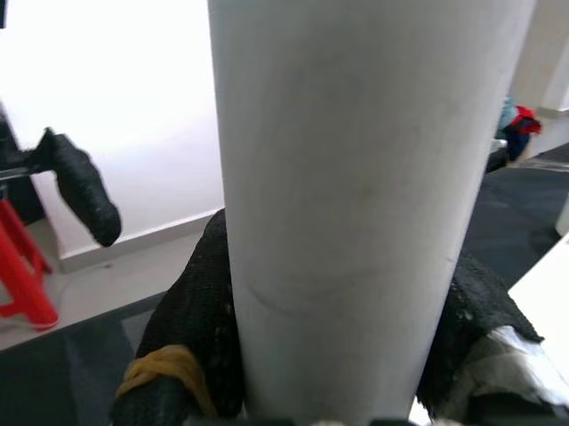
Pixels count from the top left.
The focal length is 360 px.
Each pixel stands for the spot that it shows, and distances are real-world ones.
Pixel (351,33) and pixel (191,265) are 47 mm apart.
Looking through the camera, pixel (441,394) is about 60 mm away.
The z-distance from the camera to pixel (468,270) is 64 mm.
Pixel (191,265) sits 67 mm from the camera.
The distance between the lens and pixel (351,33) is 43 mm.
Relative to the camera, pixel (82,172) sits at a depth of 196 mm.
